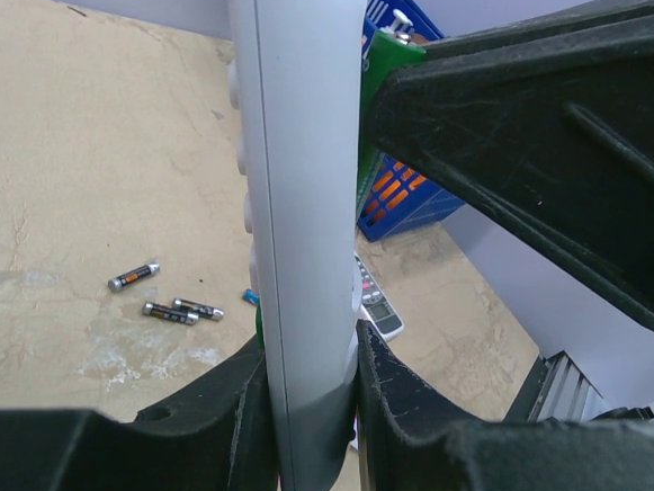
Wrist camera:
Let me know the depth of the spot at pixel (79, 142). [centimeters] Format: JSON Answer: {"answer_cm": 41.6}
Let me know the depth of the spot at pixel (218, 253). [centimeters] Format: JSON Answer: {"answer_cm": 43.1}
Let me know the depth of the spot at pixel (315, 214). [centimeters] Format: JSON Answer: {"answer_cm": 7.3}
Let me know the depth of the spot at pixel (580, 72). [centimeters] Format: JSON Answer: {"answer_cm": 7.4}
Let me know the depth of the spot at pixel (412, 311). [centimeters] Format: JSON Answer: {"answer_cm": 56.3}
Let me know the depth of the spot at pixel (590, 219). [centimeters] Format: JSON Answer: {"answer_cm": 8.7}
